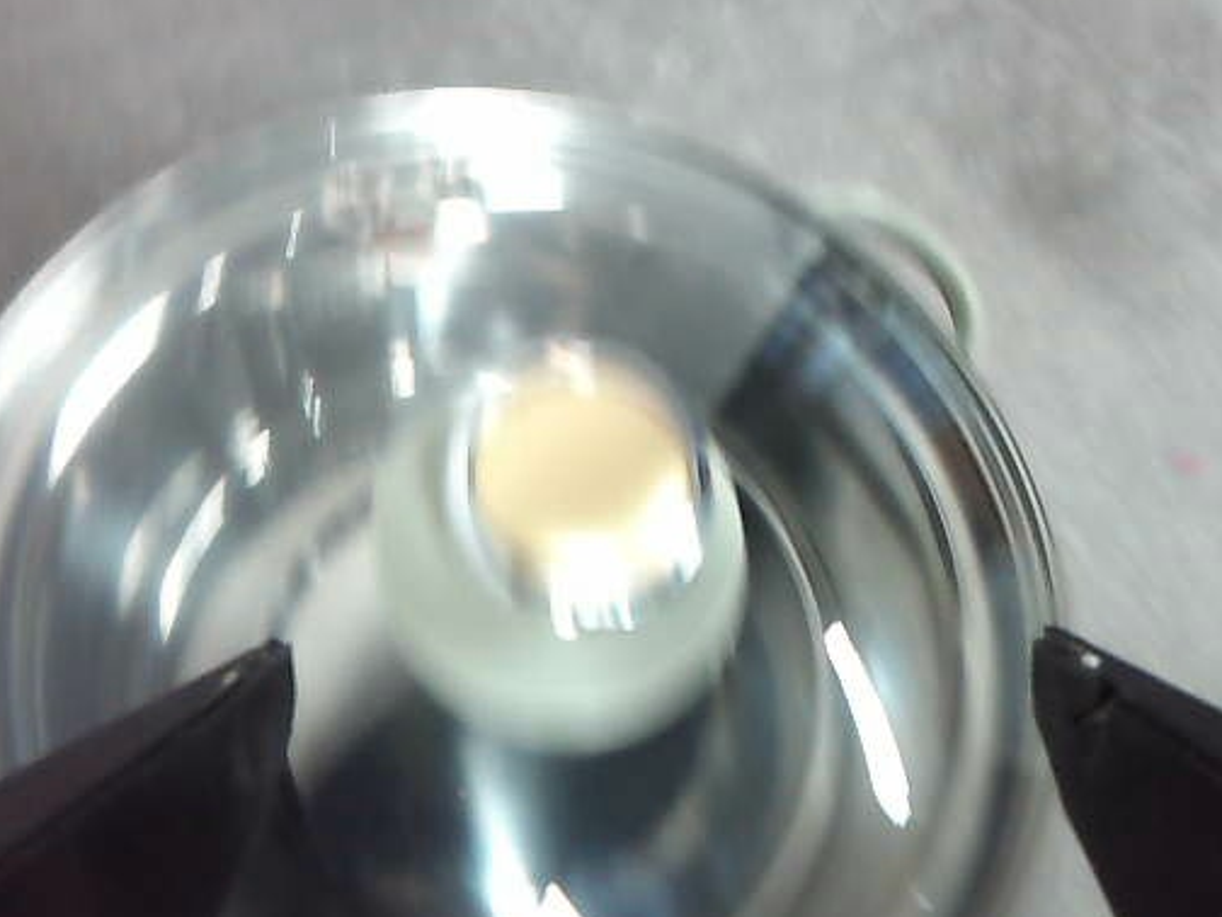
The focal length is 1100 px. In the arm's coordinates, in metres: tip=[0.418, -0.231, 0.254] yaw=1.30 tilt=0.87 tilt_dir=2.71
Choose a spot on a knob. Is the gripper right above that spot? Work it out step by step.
Knob: pixel (563, 532)
Spot straight below the gripper: (541, 887)
Offset right in the image ≈ -0.010 m (measured in the arm's xy plane; from this camera angle, the point appears right of the landing spot)
Offset up in the image ≈ 0.035 m
Image right, in the arm's axes = (cos(yaw), sin(yaw)) = (cos(1.30), sin(1.30)) = (0.267, 0.964)
Image up, in the arm's axes = (-sin(yaw), cos(yaw)) = (-0.964, 0.267)
Move = offset right × image right + offset up × image up = -0.010 × (0.267, 0.964) + 0.035 × (-0.964, 0.267) = (-0.036, 0.000) m
New position = tip + move = (0.418, -0.231) + (-0.036, 0.000) = (0.382, -0.231) m
Length of the move = √((-0.036)² + 0.000²) = 0.036 m
Lined up (within 0.02 m)? 0.036 ≥ 0.02, so no
